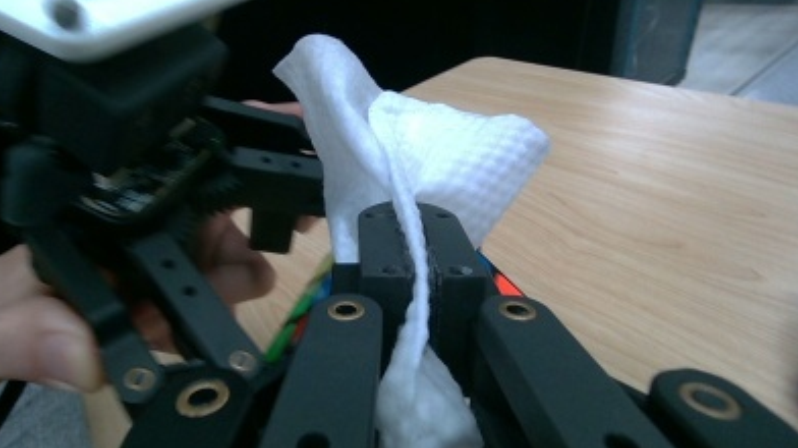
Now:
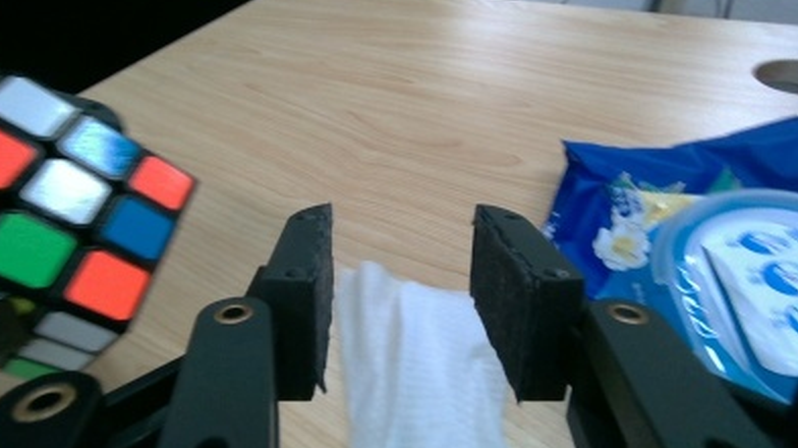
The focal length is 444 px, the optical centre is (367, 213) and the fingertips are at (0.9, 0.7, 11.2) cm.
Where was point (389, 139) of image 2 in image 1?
[599, 229]
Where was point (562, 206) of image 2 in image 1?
out of view
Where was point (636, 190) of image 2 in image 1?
out of view
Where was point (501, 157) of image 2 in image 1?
[736, 269]
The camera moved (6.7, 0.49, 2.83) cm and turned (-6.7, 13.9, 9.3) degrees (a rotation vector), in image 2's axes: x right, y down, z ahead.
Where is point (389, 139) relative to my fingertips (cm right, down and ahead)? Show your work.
In image 1: (599, 229)
Lens distortion: small
Without the rotation = (599, 229) rotated by (6.7, -13.9, -9.3) degrees = (472, 151)
Parallax in x = 472 - 389 = 83 px
Pixels from centre = 472 - 367 = 105 px
Depth = (focal length · move right - pixels from centre · move ahead) / parallax = (444 · 6.7 - 105 · 2.83) / 83 = (2974.8 - 297.15) / 83 = 2677.65 / 83 = 32.3 cm
Right of the camera = (x - centre x) · depth / focal length = (389 - 367) · 32.3 / 444 = 1.6 cm
Down from the camera = (y - centre y) · depth / focal length = (139 - 213) · 32.3 / 444 = -5.4 cm
From the fingertips = (right, down, depth) - fingertips = (1.6, -5.4, 32.3) - (0.9, 0.7, 11.2) = (0.7, -6.1, 21.1) cm
Would closing now pinch that exact spot? no
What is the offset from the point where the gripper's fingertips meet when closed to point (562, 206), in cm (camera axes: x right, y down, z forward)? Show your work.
In image 1: out of view, so can't triangulate
Estimated depth ≈ 22.5 cm
Right of the camera = (x - centre x) · depth / focal length = (562 - 367) · 22.5 / 444 = 9.9 cm
Down from the camera = (y - centre y) · depth / focal length = (206 - 213) · 22.5 / 444 = -0.4 cm
From the fingertips = (right, down, depth) - fingertips = (9.9, -0.4, 22.5) - (0.9, 0.7, 11.2) = (9.0, -1.1, 11.3) cm
Would closing now pinch that exact spot? no
